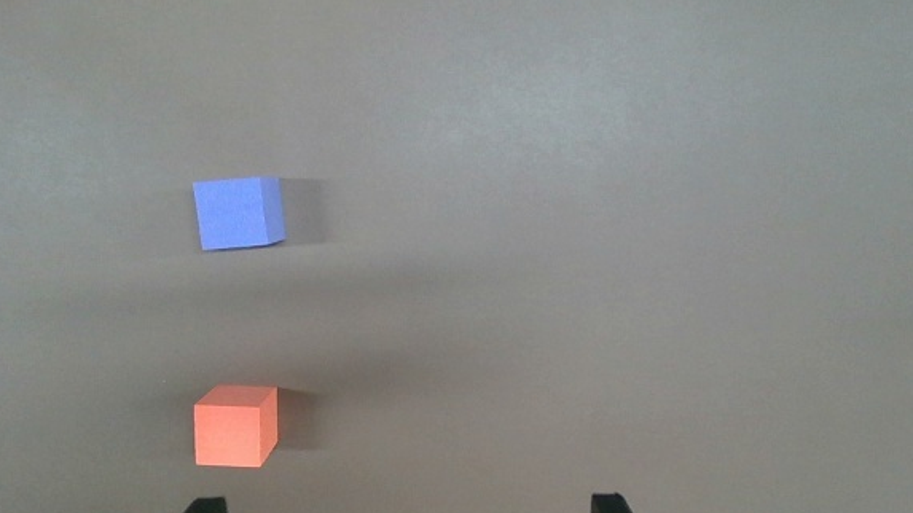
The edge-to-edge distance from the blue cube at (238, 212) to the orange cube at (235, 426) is 13.9 cm.
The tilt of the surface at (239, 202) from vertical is 89°.
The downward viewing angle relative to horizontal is 83°.
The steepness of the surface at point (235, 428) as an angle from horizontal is 3°.
